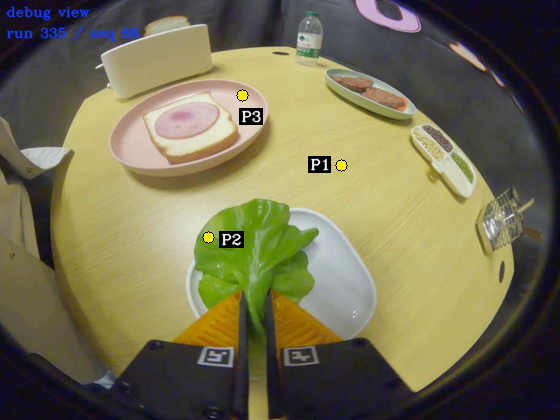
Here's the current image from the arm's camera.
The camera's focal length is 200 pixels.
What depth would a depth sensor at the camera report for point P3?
24.5cm
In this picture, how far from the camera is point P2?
14.5cm
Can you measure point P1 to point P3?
18.0cm
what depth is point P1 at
23.9cm
